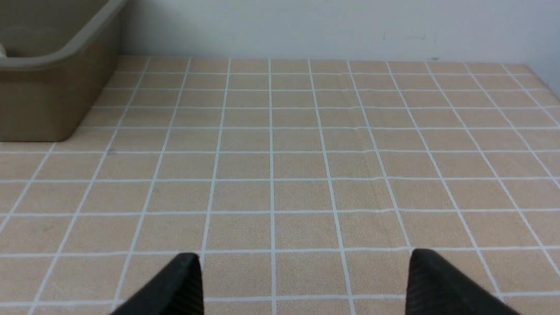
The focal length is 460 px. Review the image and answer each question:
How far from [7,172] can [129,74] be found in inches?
7.44

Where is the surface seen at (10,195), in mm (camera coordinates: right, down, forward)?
(-207, 29, 364)

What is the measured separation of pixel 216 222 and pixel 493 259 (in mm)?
199

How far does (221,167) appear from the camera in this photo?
1.315ft

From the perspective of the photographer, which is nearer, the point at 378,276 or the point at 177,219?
the point at 378,276

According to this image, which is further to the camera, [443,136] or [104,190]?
[443,136]

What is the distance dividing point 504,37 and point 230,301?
1.565 feet

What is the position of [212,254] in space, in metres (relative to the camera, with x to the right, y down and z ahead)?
(-0.046, 0.067, 0.320)

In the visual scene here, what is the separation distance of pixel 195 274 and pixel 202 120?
0.366m

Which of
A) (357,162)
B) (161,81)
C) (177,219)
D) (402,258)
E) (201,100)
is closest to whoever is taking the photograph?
(402,258)

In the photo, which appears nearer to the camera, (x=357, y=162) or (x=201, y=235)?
(x=201, y=235)

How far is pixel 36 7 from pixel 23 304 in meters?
0.375

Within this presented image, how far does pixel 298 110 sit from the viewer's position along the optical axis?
1.582ft

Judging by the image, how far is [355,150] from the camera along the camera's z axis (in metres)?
0.426

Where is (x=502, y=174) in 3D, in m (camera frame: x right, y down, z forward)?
(0.193, 0.015, 0.402)

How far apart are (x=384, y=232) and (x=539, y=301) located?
4.20 inches

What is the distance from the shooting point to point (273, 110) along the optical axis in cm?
48.1

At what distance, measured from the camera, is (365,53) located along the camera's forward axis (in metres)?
0.583

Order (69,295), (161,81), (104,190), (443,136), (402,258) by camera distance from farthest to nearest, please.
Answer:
(161,81)
(443,136)
(104,190)
(402,258)
(69,295)

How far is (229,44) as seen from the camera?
0.578 m

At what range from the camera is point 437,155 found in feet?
1.388

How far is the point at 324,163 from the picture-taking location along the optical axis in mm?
408

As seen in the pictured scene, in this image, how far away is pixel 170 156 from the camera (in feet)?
1.351
